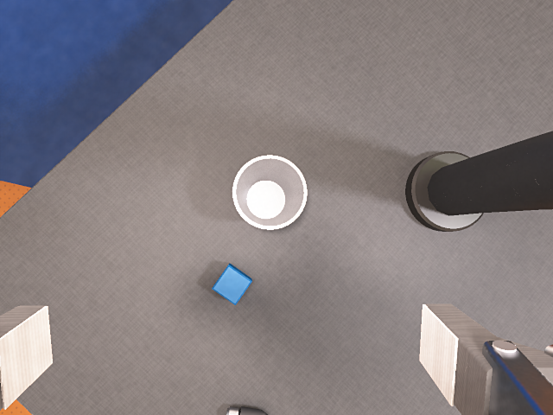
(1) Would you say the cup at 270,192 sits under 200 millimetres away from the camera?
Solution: no
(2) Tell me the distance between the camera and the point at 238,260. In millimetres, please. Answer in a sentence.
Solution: The point at 238,260 sits about 441 millimetres away.
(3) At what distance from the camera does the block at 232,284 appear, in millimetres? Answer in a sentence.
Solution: The depth is 409 millimetres.
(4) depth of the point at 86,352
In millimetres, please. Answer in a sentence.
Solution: I'd estimate 422 millimetres.
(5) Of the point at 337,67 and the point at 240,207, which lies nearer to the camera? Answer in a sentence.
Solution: The closer one is the point at 240,207.
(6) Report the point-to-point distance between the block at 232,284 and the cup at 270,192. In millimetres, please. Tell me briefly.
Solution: roughly 108 millimetres
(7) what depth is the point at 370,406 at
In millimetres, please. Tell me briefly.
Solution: Somewhere near 440 millimetres.
